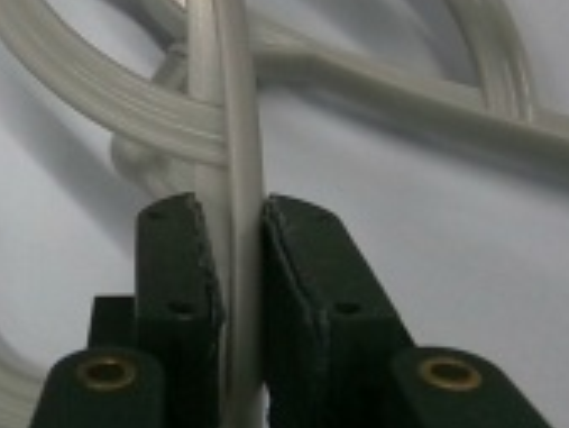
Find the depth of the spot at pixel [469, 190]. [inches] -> About 5.7in.
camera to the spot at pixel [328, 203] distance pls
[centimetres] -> About 14.4cm.
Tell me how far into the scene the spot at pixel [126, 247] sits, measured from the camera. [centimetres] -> About 14.0cm.
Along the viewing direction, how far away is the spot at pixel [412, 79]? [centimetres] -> About 14.5cm.
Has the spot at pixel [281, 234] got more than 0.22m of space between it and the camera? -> No.
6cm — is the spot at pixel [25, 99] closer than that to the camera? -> No.
